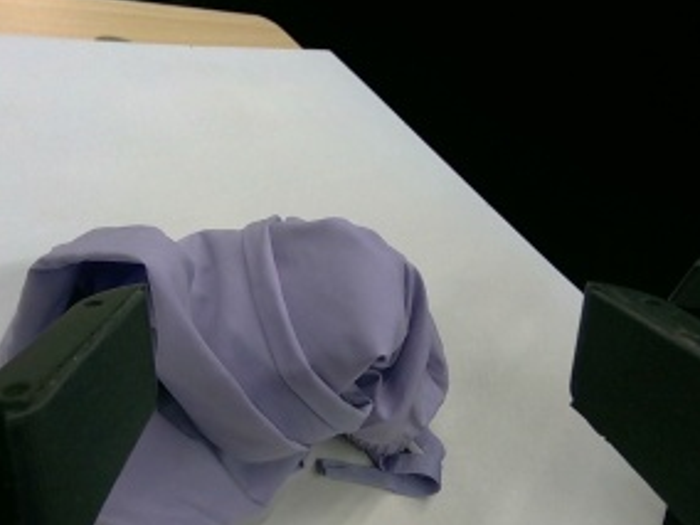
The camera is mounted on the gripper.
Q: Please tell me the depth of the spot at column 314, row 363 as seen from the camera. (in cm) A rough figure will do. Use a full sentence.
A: The estimated depth of the spot at column 314, row 363 from the camera is 17 cm.
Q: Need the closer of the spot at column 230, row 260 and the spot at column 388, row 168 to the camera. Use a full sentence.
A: Looking at the spot at column 230, row 260 and the spot at column 388, row 168, the camera sits closer to the spot at column 230, row 260.
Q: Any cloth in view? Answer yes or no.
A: yes
